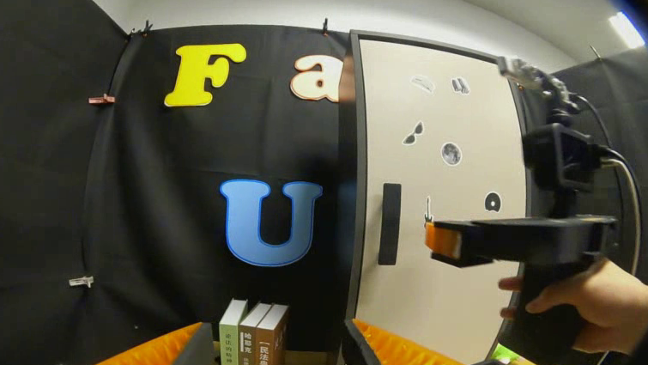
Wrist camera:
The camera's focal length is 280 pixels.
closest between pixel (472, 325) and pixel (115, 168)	Pixel (472, 325).
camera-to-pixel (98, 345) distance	509 mm.
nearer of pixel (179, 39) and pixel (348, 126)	Pixel (348, 126).
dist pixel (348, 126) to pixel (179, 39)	878 mm.
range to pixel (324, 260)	883 mm.
